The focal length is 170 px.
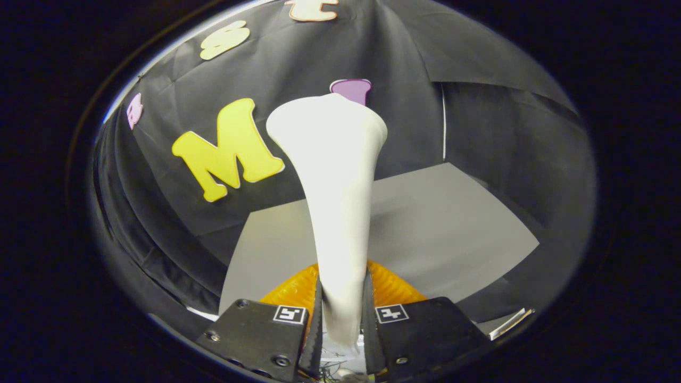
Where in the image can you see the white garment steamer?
(335, 186)

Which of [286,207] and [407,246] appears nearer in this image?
[407,246]

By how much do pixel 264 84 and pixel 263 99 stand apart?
0.190 ft

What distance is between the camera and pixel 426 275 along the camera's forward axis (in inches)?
6.27

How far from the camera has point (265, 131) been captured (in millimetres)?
449

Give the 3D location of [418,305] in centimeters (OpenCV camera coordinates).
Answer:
(3.6, 6.4, 6.1)

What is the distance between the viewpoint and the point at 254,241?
0.947ft

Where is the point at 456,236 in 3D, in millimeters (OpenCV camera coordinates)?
(152, 67, 192)

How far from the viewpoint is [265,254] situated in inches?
9.94

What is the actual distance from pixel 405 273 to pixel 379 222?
110 mm

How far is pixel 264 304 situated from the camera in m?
0.062

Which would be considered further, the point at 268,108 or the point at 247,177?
the point at 247,177

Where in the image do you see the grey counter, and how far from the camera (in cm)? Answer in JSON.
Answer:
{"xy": [452, 234], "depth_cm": 19.7}

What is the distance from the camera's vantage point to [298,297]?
81 millimetres

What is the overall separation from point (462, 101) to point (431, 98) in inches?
4.56

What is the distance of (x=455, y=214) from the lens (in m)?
0.226

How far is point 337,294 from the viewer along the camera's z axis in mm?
98

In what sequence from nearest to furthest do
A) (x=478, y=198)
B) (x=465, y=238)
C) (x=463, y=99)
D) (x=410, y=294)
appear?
(x=410, y=294), (x=465, y=238), (x=478, y=198), (x=463, y=99)

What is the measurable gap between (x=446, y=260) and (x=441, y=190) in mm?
166
